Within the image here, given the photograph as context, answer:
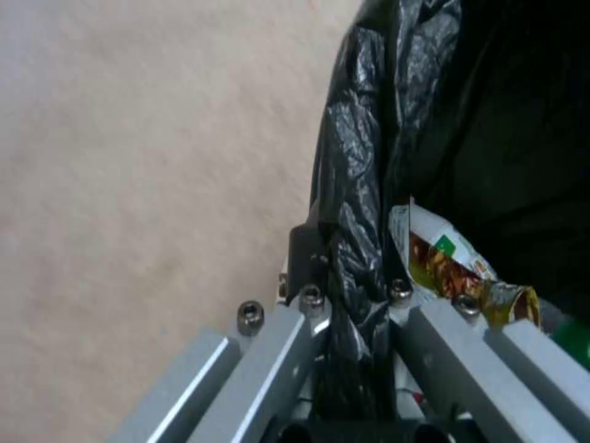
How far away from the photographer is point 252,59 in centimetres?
55.6

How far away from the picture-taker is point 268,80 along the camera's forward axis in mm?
536

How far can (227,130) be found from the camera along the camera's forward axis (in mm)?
492

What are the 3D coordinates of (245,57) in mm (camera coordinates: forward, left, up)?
(558, 91, 233)

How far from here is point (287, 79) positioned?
21.20 inches

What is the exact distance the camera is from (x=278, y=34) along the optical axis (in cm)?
58.4

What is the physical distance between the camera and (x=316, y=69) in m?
0.551

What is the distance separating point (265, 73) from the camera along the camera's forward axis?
543mm

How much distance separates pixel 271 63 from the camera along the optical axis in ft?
1.820

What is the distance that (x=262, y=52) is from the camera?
22.20 inches
